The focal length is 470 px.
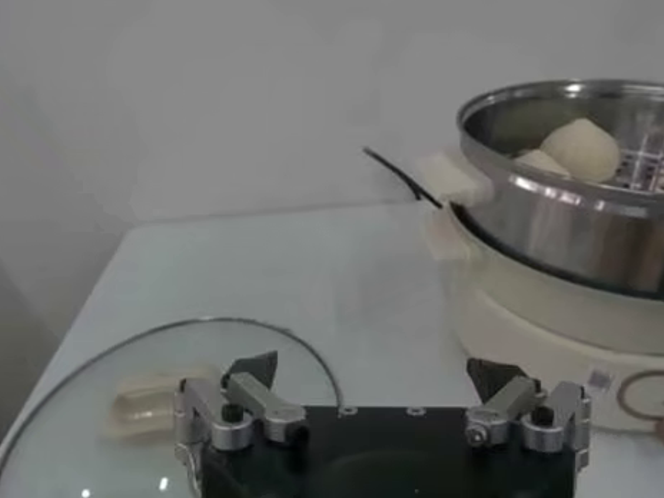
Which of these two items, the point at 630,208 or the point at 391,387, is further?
the point at 391,387

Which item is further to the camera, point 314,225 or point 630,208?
point 314,225

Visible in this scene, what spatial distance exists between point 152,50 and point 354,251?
0.37 m

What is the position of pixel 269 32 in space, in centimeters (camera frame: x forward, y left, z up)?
(60.8, 8.0, 27.9)

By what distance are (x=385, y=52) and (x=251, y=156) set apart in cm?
23.9

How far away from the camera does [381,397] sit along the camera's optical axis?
0.44 metres

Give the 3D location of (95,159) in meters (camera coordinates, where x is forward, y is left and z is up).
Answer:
(0.672, 0.333, 0.126)

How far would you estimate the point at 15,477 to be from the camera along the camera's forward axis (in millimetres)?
376

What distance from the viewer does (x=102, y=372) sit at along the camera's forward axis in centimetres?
46.7

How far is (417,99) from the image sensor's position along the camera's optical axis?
67.4cm

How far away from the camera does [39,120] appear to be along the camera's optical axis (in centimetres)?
63.7

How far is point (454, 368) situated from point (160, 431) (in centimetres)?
27.6

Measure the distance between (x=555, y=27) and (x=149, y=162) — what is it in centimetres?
59.9

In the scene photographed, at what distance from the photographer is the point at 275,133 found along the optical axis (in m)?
0.68

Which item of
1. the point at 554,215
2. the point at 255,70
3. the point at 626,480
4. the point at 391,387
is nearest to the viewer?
the point at 554,215

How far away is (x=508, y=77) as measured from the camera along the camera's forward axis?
2.192ft

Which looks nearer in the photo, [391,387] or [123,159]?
[391,387]

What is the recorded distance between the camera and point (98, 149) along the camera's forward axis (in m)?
0.67

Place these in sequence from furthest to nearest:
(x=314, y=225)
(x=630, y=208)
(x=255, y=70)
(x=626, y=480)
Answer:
(x=314, y=225)
(x=255, y=70)
(x=626, y=480)
(x=630, y=208)

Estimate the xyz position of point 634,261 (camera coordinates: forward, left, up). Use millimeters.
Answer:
(308, -204, -8)

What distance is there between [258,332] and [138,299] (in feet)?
0.56

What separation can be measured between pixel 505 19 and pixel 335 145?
0.29 m

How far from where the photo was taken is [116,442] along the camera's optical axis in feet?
1.31
